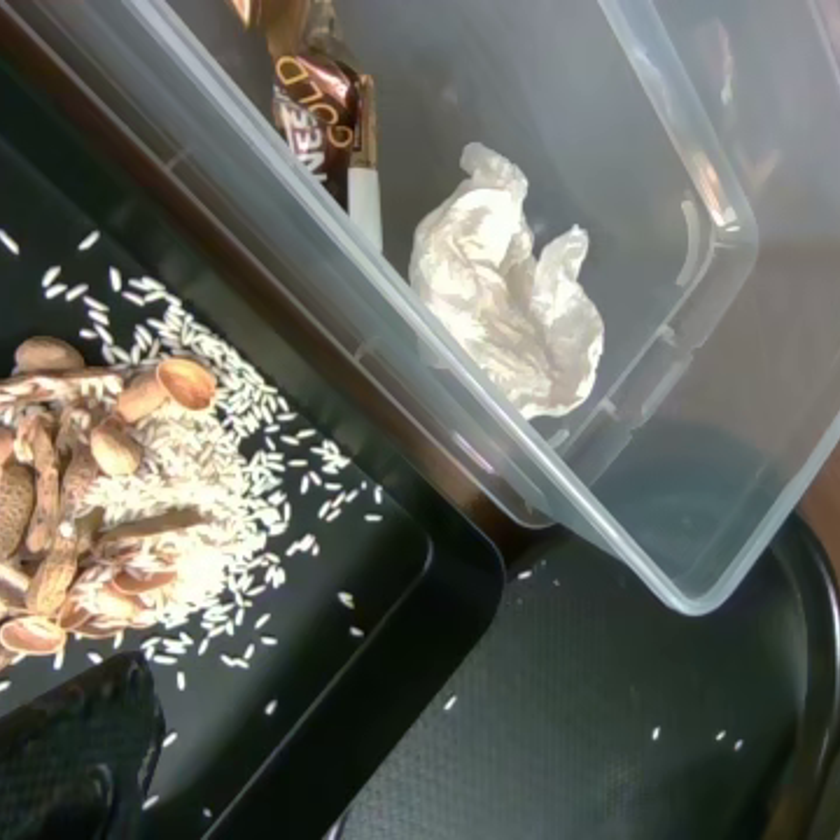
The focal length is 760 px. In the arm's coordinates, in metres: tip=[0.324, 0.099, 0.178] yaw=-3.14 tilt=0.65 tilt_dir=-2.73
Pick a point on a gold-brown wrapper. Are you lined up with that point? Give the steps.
Gold-brown wrapper: pixel (316, 106)
Going straight down, the gripper lands at: (203, 425)
Gap right in the picture ≈ 0.031 m
Gap up in the picture ≈ 0.096 m
Picture right, in the arm's axes = (cos(yaw), sin(yaw)) = (cos(-3.14), sin(-3.14)) = (-1.000, -0.002)
Picture up, in the arm's axes = (-sin(yaw), cos(yaw)) = (0.002, -1.000)
Move = gap right * picture right + gap up * picture up = 0.031 * (-1.000, -0.002) + 0.096 * (0.002, -1.000) = (-0.031, -0.096) m
Target = tip + move = (0.324, 0.099) + (-0.031, -0.096) = (0.293, 0.003) m
Length of the move = sqrt((-0.031)^2 + (-0.096)^2) = 0.101 m
Lined up (within 0.02 m)? 0.101 >= 0.02, so no
